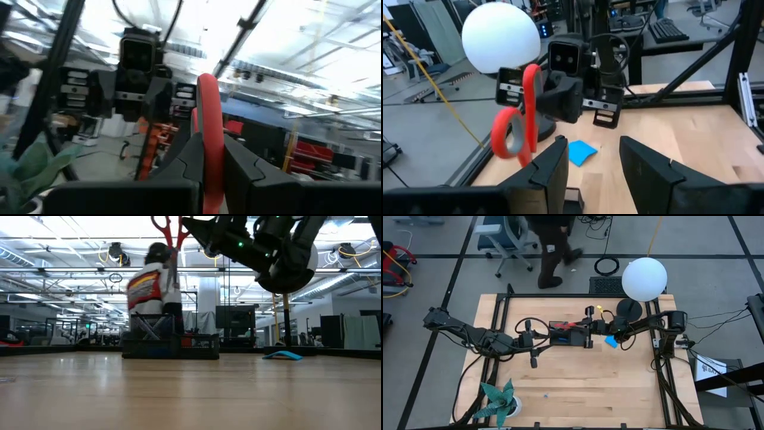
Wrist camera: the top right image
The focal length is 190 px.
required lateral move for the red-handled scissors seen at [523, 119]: left
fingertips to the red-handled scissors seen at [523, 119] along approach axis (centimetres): 5.1
